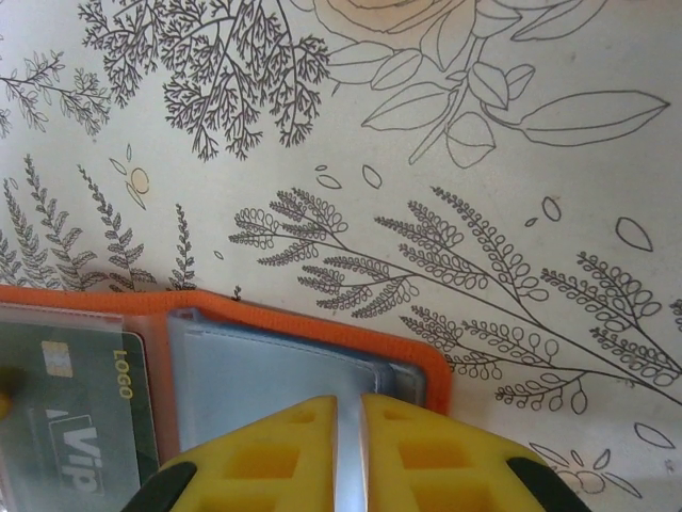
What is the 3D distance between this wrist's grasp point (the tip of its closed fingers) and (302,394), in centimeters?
1.5

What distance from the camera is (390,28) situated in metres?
0.078

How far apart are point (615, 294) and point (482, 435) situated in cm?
3.4

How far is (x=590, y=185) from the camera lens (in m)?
0.069

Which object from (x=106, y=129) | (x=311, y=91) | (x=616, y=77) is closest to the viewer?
(x=616, y=77)

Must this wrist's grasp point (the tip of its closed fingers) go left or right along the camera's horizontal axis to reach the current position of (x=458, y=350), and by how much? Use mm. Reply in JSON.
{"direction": "right", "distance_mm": 23}

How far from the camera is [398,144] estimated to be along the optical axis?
0.083 meters

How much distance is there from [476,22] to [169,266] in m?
0.099

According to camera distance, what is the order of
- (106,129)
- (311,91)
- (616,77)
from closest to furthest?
(616,77), (311,91), (106,129)

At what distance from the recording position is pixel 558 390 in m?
0.079

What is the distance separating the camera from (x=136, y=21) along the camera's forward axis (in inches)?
4.17

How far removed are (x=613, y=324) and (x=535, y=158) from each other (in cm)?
3.2

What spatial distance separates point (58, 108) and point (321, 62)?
0.095m

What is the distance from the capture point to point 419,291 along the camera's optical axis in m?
0.088

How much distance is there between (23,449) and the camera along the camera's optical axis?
0.133 meters

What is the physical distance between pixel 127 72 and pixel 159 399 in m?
0.091

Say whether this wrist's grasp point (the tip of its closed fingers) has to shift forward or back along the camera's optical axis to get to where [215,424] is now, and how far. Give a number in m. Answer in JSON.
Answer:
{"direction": "forward", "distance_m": 0.021}

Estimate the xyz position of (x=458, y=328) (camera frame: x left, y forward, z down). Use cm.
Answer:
(-2.4, 8.6, 1.5)

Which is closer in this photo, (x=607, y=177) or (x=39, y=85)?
(x=607, y=177)

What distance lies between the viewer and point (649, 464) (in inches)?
2.96

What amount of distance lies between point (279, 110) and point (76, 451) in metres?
0.121

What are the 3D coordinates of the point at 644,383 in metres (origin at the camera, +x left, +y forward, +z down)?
(-0.053, 0.073, 0.023)

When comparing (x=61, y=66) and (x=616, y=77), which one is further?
(x=61, y=66)

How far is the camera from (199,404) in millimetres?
115

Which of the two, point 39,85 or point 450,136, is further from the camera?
point 39,85

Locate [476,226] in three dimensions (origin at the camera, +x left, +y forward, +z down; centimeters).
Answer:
(-2.5, 8.0, -0.6)

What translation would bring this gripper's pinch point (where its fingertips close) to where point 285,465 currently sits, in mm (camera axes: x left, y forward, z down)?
(11, -22, 1)
